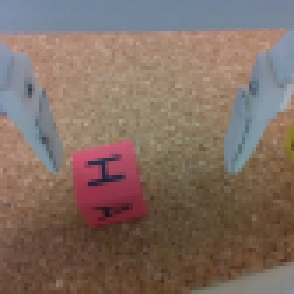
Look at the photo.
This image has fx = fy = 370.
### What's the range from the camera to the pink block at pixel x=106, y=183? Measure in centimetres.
The camera is 19 centimetres from the pink block at pixel x=106, y=183.

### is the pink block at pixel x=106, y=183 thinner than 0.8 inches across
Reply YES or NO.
NO

